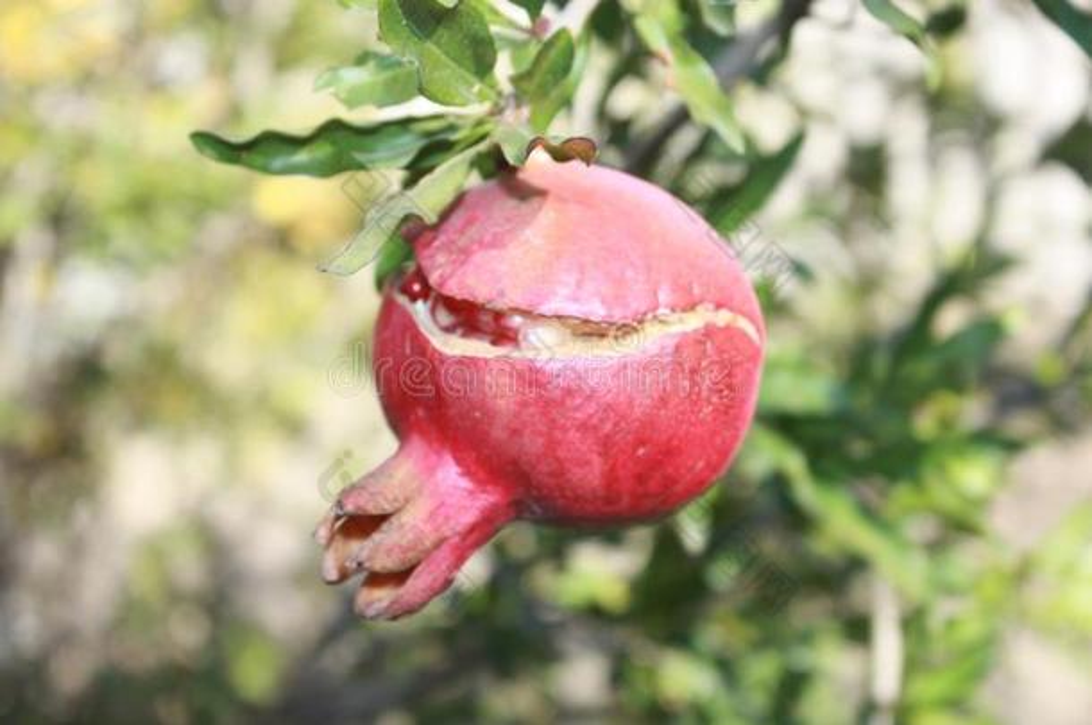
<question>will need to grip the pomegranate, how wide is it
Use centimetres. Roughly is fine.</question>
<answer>7 cm.</answer>
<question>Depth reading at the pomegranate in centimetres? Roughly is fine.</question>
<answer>36 cm.</answer>
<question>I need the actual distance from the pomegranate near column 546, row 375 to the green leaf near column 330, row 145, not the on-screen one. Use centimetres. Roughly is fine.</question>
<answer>9 cm.</answer>
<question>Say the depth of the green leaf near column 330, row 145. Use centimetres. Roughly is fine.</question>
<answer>42 cm.</answer>
